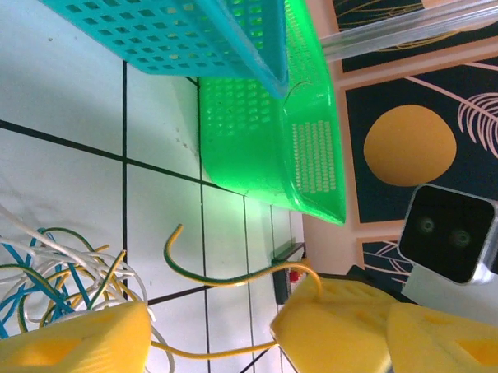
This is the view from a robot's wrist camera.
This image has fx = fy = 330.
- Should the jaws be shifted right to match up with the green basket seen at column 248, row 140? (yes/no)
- no
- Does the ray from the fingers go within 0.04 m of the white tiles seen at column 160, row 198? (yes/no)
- no
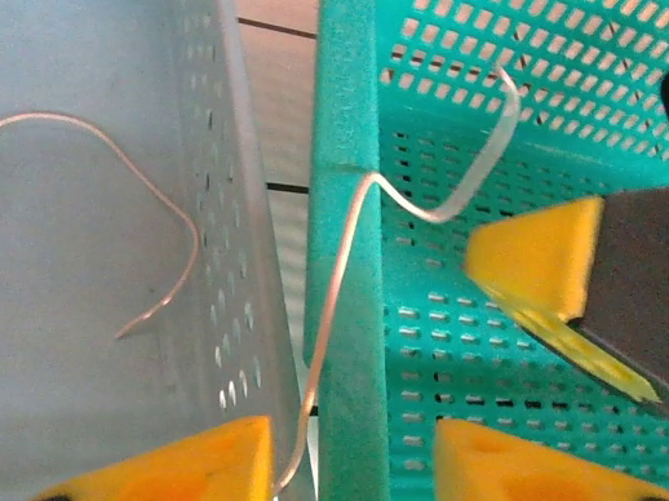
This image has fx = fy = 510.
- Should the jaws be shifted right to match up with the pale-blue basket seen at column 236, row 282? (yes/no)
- no
